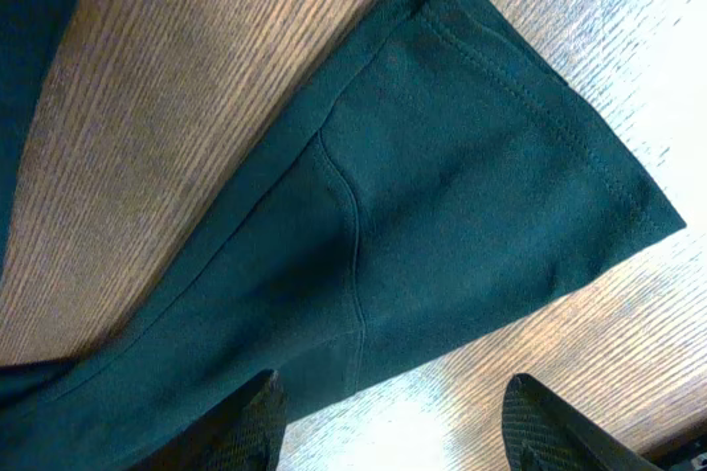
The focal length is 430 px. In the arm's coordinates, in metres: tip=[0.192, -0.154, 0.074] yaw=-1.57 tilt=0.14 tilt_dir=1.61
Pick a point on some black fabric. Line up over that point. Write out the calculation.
Black fabric: at (440, 193)
Going straight down, the gripper lands at: (424, 236)
Error right in the picture ≈ 0.006 m
Error up in the picture ≈ 0.018 m
Picture right, in the arm's axes = (cos(yaw), sin(yaw)) = (cos(-1.57), sin(-1.57)) = (0.001, -1.000)
Picture up, in the arm's axes = (-sin(yaw), cos(yaw)) = (1.000, 0.001)
Move = error right · picture right + error up · picture up = 0.006 · (0.001, -1.000) + 0.018 · (1.000, 0.001) = (0.018, -0.006) m
New position = tip + move = (0.192, -0.154) + (0.018, -0.006) = (0.210, -0.160) m
Distance to move = √(0.018² + (-0.006)²) = 0.019 m
Lined up already (within 0.02 m)? 0.019 < 0.02, so yes
